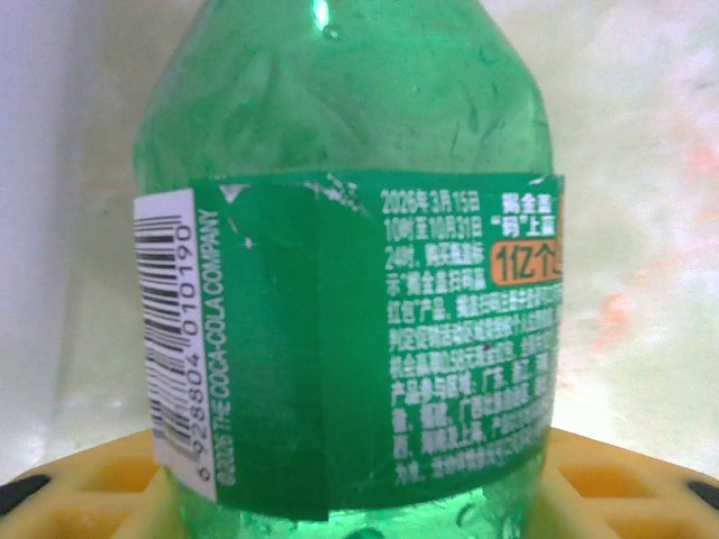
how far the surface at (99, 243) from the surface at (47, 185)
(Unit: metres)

About 0.018 metres.

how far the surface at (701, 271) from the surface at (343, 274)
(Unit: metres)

About 0.117 metres.

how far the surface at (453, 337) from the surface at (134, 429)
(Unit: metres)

About 0.099 metres.

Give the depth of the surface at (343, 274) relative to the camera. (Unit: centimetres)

It's 4.9 centimetres away.

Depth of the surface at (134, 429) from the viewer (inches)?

It's 4.5 inches away.

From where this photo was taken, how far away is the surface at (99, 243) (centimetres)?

I'd say 10.9 centimetres.

